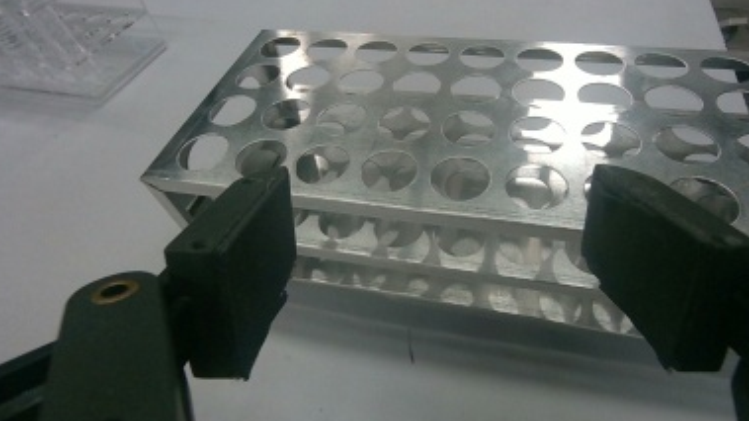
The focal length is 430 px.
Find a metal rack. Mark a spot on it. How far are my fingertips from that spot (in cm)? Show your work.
Where the fingertips would meet: at (442, 222), depth: about 11.2 cm
Metal rack: at (504, 119), depth: about 15.1 cm
Forward = object depth - fingertip depth = 15.1 - 11.2 = 3.9 cm
Right of the fingertips: about 2.5 cm
Down from the fingertips: about -3.4 cm
Distance = sqrt(forward^2 + right^2 + down^2) = sqrt(3.9^2 + 2.5^2 + (-3.4)^2) = 5.7 cm
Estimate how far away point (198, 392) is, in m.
0.172
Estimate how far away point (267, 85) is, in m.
0.177
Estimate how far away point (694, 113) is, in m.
0.146
